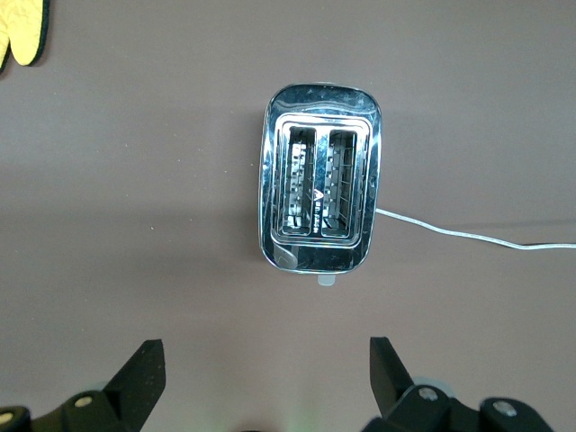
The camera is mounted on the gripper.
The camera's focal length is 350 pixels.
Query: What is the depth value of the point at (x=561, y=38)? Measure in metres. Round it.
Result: 0.59 m
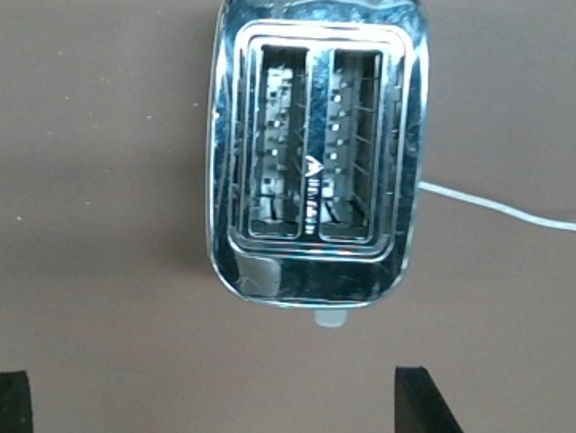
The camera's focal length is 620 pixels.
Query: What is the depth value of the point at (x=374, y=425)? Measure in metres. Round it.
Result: 0.69 m
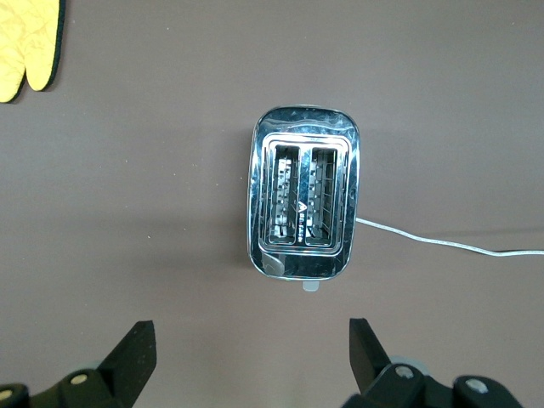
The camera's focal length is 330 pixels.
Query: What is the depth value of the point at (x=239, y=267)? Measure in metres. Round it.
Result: 0.66 m
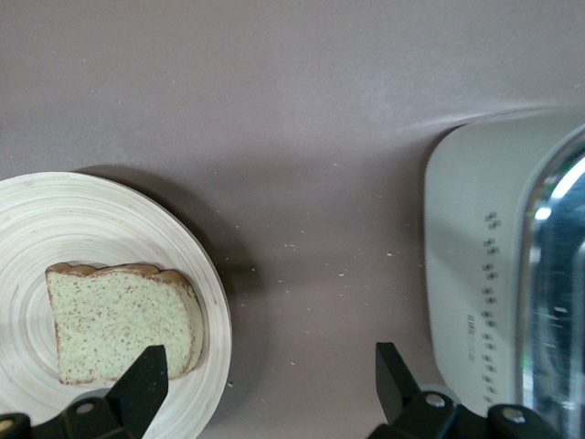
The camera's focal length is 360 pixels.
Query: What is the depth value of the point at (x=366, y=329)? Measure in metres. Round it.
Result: 0.35 m
